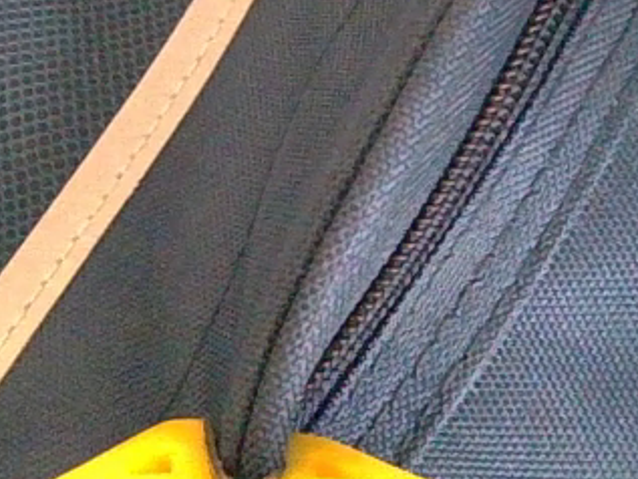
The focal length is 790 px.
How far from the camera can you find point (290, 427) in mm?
79

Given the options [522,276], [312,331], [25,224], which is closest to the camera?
[312,331]

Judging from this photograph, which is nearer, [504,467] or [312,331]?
[312,331]

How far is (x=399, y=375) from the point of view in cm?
9.4

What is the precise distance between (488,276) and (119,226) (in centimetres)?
5.7

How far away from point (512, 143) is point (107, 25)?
0.08m

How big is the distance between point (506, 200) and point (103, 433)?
63 millimetres

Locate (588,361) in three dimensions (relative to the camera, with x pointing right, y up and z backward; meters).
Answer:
(0.037, -0.017, -0.114)

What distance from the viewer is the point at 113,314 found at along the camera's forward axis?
0.12m

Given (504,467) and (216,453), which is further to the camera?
(504,467)

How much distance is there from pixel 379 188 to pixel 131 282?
0.169ft

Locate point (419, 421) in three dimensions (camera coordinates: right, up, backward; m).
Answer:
(0.012, -0.021, -0.097)

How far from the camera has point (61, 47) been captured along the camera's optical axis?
0.442ft

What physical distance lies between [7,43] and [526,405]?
0.10 metres

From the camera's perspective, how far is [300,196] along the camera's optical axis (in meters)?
0.09

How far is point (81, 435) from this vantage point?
11.1 cm

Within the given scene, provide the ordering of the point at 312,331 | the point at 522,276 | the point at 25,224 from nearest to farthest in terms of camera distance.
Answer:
1. the point at 312,331
2. the point at 522,276
3. the point at 25,224

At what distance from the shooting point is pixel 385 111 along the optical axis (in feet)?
0.27

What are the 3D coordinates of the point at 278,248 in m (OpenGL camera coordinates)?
(-0.004, -0.001, -0.085)

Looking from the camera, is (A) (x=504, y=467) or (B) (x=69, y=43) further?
(B) (x=69, y=43)

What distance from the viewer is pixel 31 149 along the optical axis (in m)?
0.13

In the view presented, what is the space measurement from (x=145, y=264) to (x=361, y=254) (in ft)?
0.15

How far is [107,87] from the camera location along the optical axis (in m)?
0.13
